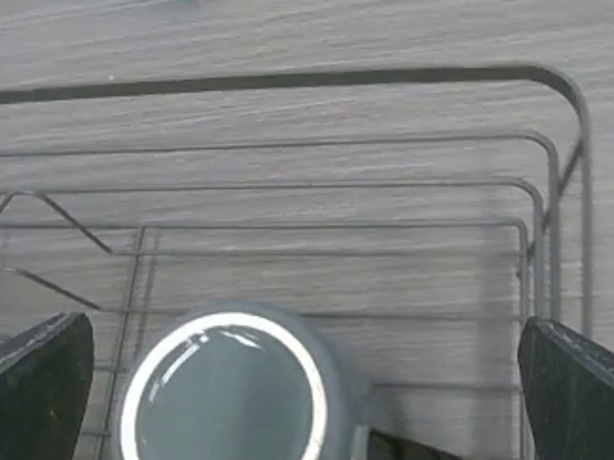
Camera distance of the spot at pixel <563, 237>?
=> 13.8 in
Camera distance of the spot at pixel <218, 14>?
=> 18.0 in
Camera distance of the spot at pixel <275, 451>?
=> 9.1 in
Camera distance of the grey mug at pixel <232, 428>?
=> 9.4 in
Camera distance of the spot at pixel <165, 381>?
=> 9.9 in
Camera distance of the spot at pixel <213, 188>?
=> 16.0 in
